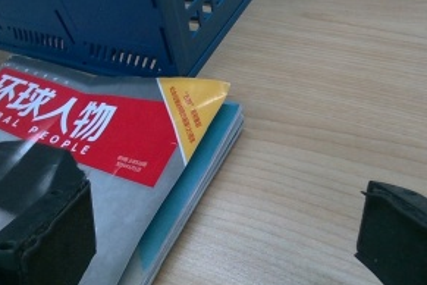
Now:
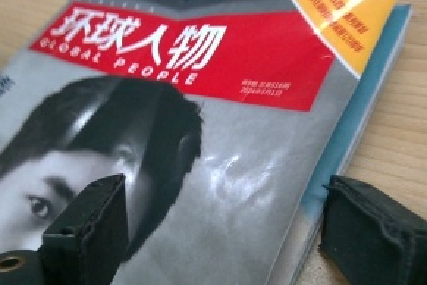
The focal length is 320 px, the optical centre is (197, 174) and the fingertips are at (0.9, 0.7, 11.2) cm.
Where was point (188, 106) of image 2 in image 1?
[78, 174]
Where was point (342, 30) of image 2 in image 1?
[187, 122]
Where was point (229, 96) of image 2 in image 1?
[107, 168]
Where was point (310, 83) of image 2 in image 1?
[159, 164]
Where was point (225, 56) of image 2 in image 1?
[111, 133]
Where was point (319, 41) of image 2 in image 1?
[172, 130]
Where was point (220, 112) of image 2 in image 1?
[99, 181]
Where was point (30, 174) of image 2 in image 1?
out of view
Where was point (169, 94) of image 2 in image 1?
[67, 162]
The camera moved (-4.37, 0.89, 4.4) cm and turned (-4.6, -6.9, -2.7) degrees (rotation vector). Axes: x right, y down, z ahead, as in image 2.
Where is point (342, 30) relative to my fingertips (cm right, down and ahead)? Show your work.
Match in image 1: (187, 122)
Lens distortion: small
Corrected for the turn = (187, 122) rotated by (4.6, 6.9, 2.7) degrees = (229, 95)
Parallax in x = 229 - 342 = -113 px
Pixels from centre = 229 - 197 = 32 px
Depth = (focal length * move right - pixels from centre * move ahead) / parallax = (320 * (-4.37) - 32 * 4.4) / (-113) = (-1398.4 - 140.8) / (-113) = -1539.2 / (-113) = 13.6 cm
Right of the camera = (x - centre x) * depth / focal length = (342 - 197) * 13.6 / 320 = 6.2 cm
Down from the camera = (y - centre y) * depth / focal length = (30 - 174) * 13.6 / 320 = -6.1 cm
Offset = (right, down, depth) - fingertips = (6.2, -6.1, 13.6) - (0.9, 0.7, 11.2) = (5.3, -6.8, 2.4) cm
Is that point where the fingertips would close? no
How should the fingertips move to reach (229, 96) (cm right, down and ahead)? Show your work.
Match in image 1: (107, 168)
Lens distortion: small
Corrected for the turn = (107, 168) rotated by (4.6, 6.9, 2.7) degrees = (148, 139)
Parallax in x = 148 - 229 = -81 px
Pixels from centre = 148 - 197 = -49 px
Depth = (focal length * move right - pixels from centre * move ahead) / parallax = (320 * (-4.37) - (-49) * 4.4) / (-81) = (-1398.4 - (-215.6)) / (-81) = -1182.8 / (-81) = 14.6 cm
Right of the camera = (x - centre x) * depth / focal length = (229 - 197) * 14.6 / 320 = 1.5 cm
Down from the camera = (y - centre y) * depth / focal length = (96 - 174) * 14.6 / 320 = -3.6 cm
Offset = (right, down, depth) - fingertips = (1.5, -3.6, 14.6) - (0.9, 0.7, 11.2) = (0.6, -4.3, 3.4) cm
Is that point where the fingertips would close? no
